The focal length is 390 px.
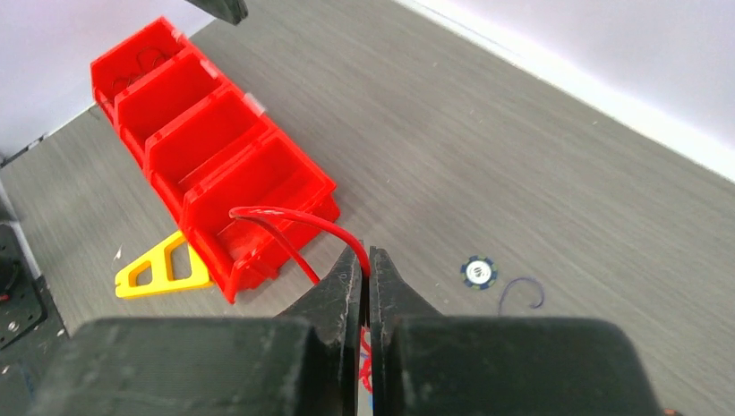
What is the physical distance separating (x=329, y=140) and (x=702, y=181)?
469 mm

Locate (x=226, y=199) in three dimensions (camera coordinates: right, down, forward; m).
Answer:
(-0.181, -0.010, 0.496)

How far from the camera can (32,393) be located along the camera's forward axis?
1.541 ft

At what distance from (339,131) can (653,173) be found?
409mm

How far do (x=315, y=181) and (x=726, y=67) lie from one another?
17.86 inches

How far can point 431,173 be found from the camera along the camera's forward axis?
0.513m

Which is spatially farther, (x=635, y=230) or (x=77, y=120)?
(x=77, y=120)

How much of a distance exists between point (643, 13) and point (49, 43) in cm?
89.5

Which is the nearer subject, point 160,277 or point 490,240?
point 490,240

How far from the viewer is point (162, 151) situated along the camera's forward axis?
0.531 meters

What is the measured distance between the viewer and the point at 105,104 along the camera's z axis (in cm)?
64.1

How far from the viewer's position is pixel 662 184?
1.473 ft

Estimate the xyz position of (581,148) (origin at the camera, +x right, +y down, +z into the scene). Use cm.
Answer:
(27.4, -7.6, 48.9)

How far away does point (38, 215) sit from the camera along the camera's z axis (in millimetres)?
606

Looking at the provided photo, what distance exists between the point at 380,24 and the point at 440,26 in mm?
104

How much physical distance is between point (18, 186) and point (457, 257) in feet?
2.348

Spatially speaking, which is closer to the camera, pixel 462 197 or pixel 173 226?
pixel 462 197

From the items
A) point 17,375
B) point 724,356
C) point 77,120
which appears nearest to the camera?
point 724,356

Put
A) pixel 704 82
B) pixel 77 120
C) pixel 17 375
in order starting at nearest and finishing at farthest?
pixel 704 82, pixel 17 375, pixel 77 120

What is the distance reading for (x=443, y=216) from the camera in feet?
1.580

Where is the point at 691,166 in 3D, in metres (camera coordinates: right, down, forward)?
(0.388, -0.049, 0.452)

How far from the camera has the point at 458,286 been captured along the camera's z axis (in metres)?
0.439

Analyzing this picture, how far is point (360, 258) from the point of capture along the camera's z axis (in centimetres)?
12.3
